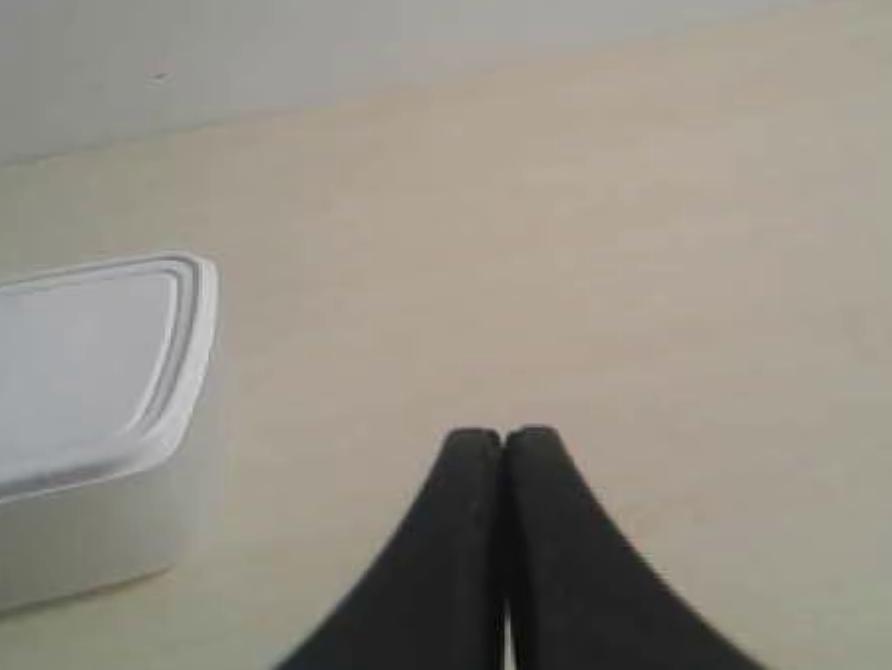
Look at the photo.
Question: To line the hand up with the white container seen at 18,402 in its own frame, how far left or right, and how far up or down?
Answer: 16.7 cm left and 10.8 cm down

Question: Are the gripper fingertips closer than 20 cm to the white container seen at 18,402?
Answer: no

